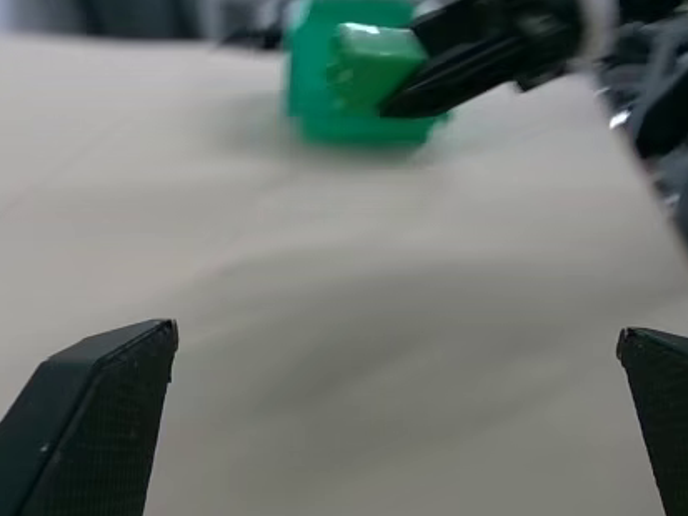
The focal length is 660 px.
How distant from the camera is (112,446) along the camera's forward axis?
0.073 m

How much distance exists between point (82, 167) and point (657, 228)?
14.99 inches

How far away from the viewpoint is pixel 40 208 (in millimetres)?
398

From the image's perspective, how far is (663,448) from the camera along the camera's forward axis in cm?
8.6

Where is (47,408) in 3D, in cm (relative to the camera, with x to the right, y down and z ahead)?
(-3.1, 1.6, 6.7)

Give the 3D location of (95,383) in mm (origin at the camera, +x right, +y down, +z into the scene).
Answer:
(-27, 14, 71)

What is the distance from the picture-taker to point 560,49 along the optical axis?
11.61 inches

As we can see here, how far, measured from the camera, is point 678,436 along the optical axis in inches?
3.25

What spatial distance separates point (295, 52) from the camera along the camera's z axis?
511 millimetres

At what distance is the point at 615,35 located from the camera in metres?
0.303

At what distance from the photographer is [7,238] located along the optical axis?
366mm

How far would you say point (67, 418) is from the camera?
6.5 cm

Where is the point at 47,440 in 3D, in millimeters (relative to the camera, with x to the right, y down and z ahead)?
(-29, 18, 63)
